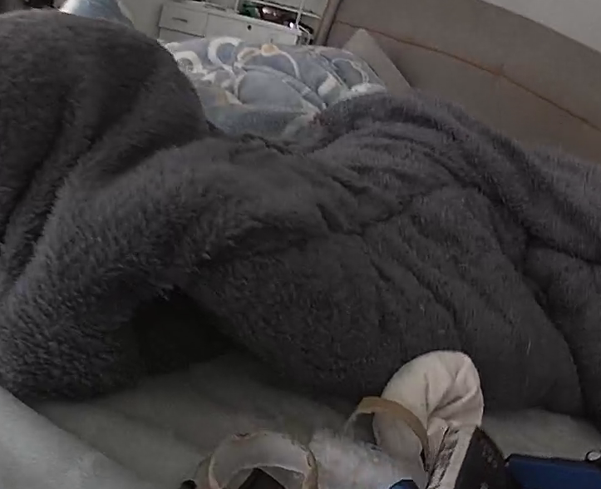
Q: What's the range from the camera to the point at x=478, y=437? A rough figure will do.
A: 21 centimeters
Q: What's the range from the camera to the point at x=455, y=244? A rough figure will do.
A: 38 centimeters
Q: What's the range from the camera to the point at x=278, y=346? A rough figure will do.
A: 25 centimeters
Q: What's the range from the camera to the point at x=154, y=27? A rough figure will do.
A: 228 centimeters
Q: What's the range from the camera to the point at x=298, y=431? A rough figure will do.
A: 27 centimeters
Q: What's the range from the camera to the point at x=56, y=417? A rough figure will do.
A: 20 centimeters
